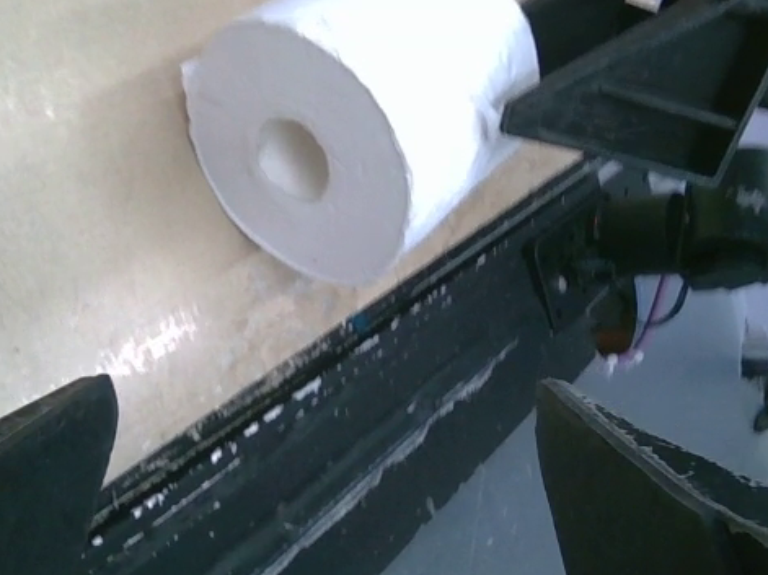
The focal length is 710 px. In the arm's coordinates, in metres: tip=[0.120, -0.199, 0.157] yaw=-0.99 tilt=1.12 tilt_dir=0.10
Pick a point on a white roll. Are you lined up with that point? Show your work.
White roll: at (351, 87)
Where the gripper would land if lowered vertically: (46, 364)
Gap right in the picture ≈ 0.054 m
Gap up in the picture ≈ 0.091 m
Picture right, in the arm's axes = (cos(yaw), sin(yaw)) = (cos(-0.99), sin(-0.99)) = (0.549, -0.836)
Picture up, in the arm's axes = (-sin(yaw), cos(yaw)) = (0.836, 0.549)
Move = gap right · picture right + gap up · picture up = 0.054 · (0.549, -0.836) + 0.091 · (0.836, 0.549) = (0.106, 0.005) m
Target = tip + move = (0.120, -0.199) + (0.106, 0.005) = (0.226, -0.194) m
Distance to move = √(0.106² + 0.005²) = 0.106 m
Lined up (within 0.02 m)? 0.106 ≥ 0.02, so no
